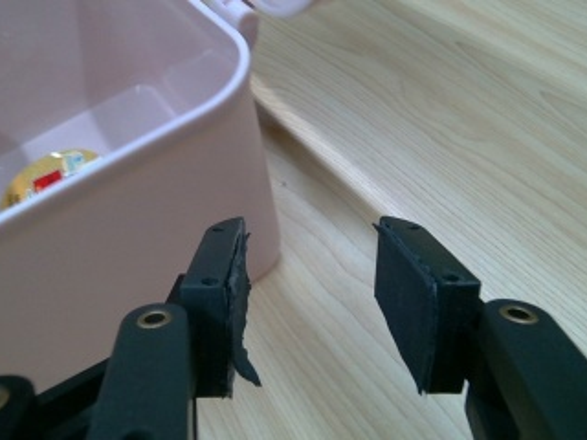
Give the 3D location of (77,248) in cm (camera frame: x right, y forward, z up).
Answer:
(-6.8, 12.3, -0.9)

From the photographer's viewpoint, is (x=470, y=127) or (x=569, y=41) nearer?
(x=470, y=127)

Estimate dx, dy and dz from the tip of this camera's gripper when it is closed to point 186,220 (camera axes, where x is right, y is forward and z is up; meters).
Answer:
(-0.045, 0.035, 0.006)

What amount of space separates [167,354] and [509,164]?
246mm

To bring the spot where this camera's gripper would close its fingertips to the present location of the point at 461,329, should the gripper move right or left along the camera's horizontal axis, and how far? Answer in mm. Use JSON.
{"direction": "right", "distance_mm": 26}

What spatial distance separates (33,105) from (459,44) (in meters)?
0.322

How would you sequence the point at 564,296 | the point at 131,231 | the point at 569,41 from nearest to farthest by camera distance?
1. the point at 131,231
2. the point at 564,296
3. the point at 569,41

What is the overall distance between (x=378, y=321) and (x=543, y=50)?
0.804 feet

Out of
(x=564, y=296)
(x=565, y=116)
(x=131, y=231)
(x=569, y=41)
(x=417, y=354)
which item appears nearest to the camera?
(x=417, y=354)

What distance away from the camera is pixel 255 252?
0.653 feet

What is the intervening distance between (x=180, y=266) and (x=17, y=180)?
158 millimetres

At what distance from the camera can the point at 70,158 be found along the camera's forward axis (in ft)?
0.827

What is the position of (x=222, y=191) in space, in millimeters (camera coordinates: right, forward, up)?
(-27, 149, 11)

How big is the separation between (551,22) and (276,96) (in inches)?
8.72

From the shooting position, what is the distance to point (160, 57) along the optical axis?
27.2 centimetres

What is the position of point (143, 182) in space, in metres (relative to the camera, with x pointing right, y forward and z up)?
(-0.046, 0.120, 0.012)

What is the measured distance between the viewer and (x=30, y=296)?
12.5cm

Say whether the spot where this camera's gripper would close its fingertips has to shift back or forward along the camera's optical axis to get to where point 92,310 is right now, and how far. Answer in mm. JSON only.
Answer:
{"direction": "forward", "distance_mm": 38}

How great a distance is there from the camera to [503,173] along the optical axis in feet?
0.800

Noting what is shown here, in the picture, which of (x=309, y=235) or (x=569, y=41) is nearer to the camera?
(x=309, y=235)

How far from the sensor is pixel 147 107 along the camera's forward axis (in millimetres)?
301

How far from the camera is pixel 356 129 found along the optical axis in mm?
275

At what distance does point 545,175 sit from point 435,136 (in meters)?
0.067

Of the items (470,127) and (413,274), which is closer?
(413,274)

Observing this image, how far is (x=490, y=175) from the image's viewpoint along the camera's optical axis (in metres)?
0.244

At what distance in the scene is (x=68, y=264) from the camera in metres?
0.126

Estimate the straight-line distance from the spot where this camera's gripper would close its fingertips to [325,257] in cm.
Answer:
11.4
